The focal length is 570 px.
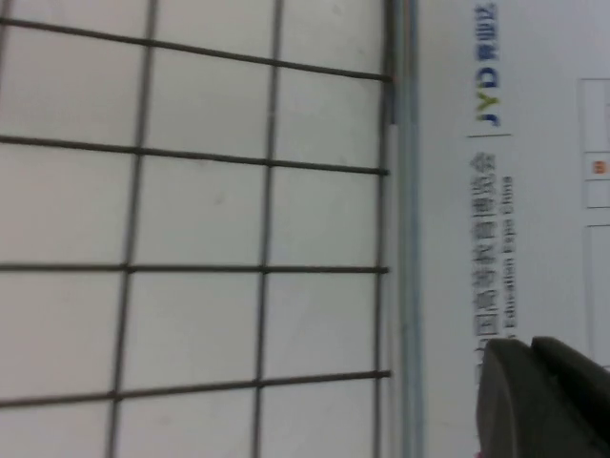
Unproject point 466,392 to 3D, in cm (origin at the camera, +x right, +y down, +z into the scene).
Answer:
(8.2, 7.8, 28.9)

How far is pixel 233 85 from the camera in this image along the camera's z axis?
27.6 centimetres

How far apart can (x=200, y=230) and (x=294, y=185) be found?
51 millimetres

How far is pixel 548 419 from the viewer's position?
0.267ft

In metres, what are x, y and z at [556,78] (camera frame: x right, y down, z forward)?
(0.155, -0.096, 0.354)

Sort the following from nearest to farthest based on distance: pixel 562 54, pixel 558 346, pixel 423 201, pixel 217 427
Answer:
pixel 558 346 → pixel 217 427 → pixel 423 201 → pixel 562 54

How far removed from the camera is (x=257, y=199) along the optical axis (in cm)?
26.8

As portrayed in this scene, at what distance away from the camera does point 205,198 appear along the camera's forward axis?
0.26 meters

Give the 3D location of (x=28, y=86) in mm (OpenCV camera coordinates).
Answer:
(-113, -63, 241)

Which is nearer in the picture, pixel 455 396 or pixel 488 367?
pixel 488 367

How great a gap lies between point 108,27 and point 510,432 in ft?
0.79

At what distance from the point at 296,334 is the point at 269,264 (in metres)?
0.03

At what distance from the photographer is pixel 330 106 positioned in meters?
0.29

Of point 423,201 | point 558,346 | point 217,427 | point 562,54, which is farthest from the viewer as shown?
point 562,54

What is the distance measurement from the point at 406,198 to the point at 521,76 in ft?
0.38

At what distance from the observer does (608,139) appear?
359 mm

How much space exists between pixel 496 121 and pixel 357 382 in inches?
6.64

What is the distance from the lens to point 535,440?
0.08 metres

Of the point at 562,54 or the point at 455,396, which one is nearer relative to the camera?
the point at 455,396

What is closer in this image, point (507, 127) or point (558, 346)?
point (558, 346)

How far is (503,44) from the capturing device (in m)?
0.34

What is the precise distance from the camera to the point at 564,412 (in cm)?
8.3

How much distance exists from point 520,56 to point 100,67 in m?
0.24
